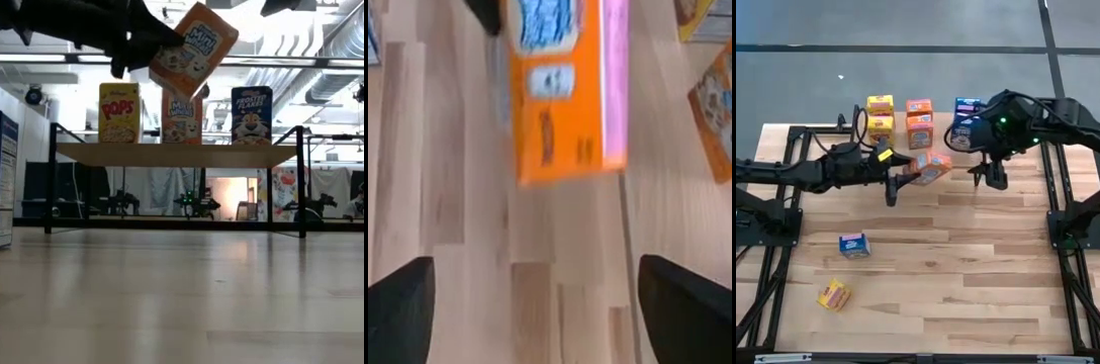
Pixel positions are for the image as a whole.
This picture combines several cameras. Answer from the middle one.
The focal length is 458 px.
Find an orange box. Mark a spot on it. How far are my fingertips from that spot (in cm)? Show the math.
Where the fingertips would meet: pixel (543, 273), depth ≈ 10.9 cm
Orange box: pixel (568, 62), depth ≈ 14.1 cm
Ahead = object depth - fingertip depth = 14.1 - 10.9 = 3.2 cm
Right of the fingertips ≈ 1.1 cm
Down from the fingertips ≈ -6.0 cm
Total distance = sqrt(ahead^2 + right^2 + down^2) = sqrt(3.2^2 + 1.1^2 + (-6.0)^2) = 6.9 cm
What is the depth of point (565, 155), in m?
0.149
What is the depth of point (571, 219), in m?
0.455
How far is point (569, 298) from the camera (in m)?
0.431
